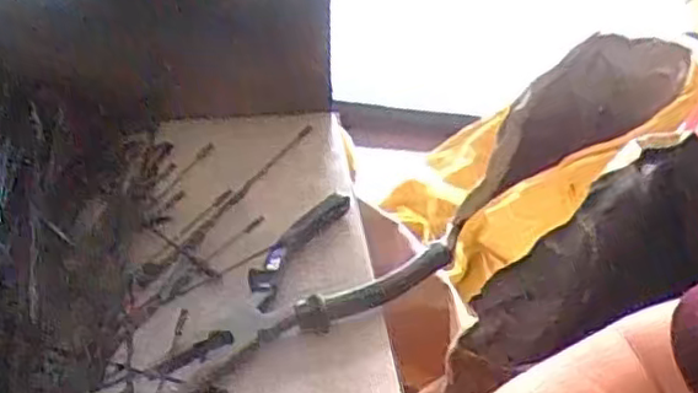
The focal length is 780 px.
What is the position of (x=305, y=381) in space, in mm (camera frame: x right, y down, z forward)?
(-22, 92, 386)

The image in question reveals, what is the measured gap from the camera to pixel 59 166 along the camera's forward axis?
46.9 centimetres

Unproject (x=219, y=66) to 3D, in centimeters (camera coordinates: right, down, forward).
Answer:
(-13.1, -13.1, 78.9)

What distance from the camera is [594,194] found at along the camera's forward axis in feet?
2.13

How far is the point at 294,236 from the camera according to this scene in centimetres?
46.7

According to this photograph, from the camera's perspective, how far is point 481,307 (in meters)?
0.57

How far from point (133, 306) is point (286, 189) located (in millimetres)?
138

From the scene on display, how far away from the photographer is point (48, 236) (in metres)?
0.42

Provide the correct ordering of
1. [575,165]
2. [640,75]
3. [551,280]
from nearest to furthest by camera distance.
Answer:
[551,280], [575,165], [640,75]

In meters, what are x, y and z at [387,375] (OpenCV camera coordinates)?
(0.019, 0.090, 0.390)

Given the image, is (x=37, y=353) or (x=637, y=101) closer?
(x=37, y=353)

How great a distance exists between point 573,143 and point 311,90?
380 mm

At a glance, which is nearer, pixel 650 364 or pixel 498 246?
pixel 650 364

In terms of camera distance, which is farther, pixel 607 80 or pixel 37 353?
pixel 607 80

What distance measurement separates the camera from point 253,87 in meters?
0.80

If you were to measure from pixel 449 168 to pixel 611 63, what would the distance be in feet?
0.79

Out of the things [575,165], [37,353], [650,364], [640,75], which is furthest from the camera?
[640,75]

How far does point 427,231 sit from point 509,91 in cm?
144.3

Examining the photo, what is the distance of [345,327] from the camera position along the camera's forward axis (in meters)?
0.41

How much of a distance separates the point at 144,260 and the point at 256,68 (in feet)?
1.15

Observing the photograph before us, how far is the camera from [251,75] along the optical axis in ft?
2.57

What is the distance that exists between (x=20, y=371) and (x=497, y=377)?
0.971 feet

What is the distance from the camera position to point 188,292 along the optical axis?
430 millimetres
